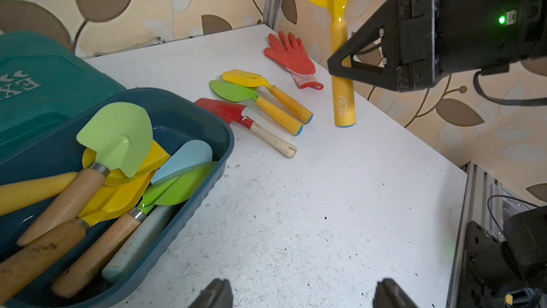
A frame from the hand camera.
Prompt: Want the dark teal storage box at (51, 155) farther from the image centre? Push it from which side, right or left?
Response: right

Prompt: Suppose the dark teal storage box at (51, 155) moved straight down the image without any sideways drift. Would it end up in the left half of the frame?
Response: yes

